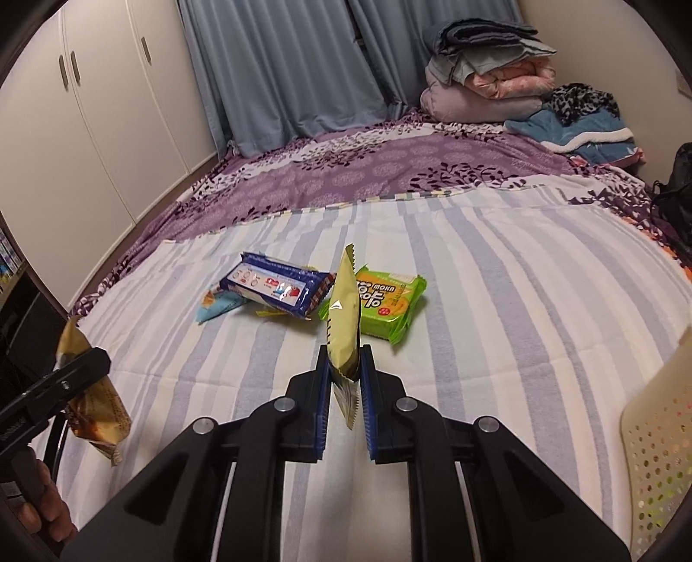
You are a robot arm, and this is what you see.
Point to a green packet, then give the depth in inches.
x=385, y=303, 8.4 inches

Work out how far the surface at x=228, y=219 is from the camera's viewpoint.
28.6 inches.

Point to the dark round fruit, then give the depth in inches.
I don't see the dark round fruit anywhere in the frame.

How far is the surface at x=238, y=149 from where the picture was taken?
50.6 inches.

